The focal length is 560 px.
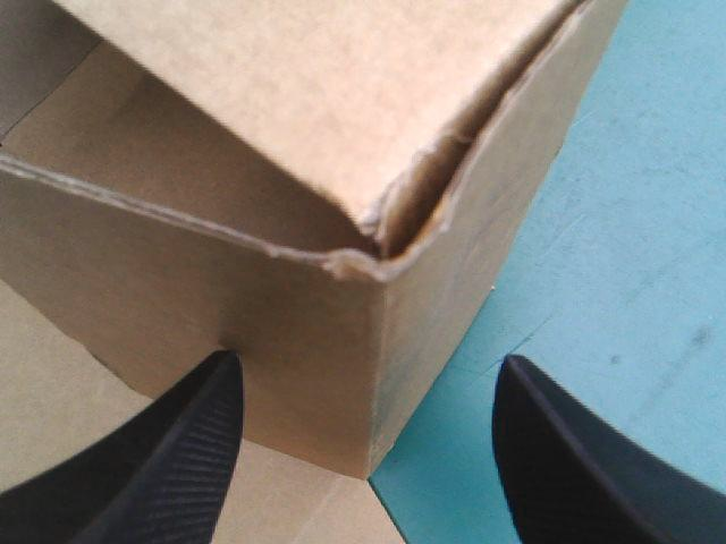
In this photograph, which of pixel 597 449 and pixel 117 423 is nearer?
pixel 597 449

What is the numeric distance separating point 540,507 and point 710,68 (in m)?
0.271

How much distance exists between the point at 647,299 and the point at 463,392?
3.64 inches

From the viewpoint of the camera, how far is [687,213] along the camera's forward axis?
0.263 meters

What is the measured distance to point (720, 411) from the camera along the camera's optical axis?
0.236 metres

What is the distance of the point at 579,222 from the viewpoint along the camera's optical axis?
269mm

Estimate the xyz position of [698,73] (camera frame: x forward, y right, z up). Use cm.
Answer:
(28.2, 16.8, 8.6)

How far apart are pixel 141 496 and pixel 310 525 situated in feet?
0.646

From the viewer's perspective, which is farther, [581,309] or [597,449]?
[581,309]

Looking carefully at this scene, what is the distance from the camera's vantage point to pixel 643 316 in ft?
0.827

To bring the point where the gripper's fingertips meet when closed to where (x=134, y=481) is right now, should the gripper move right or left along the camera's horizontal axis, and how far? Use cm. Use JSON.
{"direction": "left", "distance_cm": 3.0}

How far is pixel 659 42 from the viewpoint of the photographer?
11.42 inches

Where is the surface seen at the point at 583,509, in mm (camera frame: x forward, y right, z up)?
(78, 31, -36)

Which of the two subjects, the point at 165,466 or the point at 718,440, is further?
the point at 718,440

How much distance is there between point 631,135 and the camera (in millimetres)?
278

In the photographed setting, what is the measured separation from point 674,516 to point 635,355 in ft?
0.660

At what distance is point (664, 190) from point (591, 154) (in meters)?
0.037

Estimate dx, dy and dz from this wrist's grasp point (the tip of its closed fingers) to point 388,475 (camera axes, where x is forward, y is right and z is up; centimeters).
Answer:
(12.4, 1.0, -6.9)

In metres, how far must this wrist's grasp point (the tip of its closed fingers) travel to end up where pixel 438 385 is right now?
0.141

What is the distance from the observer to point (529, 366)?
4.44 inches

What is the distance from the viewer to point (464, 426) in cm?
24.9

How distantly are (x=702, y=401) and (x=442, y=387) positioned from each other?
0.108 meters

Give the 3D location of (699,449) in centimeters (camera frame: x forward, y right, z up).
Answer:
(23.3, 13.9, -8.4)

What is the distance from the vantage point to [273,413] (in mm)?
180

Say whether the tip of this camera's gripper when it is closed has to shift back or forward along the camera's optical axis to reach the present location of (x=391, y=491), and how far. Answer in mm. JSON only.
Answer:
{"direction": "forward", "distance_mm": 123}
